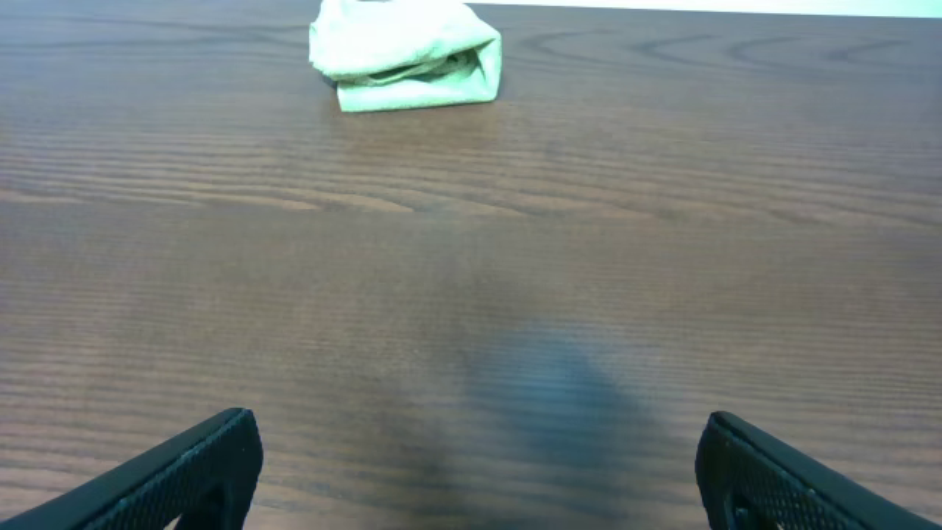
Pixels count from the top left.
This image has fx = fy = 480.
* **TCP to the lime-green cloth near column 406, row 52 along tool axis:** 321 millimeters.
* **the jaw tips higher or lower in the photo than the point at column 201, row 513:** Higher.
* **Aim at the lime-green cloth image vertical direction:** Up.
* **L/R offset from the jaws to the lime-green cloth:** 51 millimeters to the left.
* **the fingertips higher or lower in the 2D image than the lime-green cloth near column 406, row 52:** Lower.
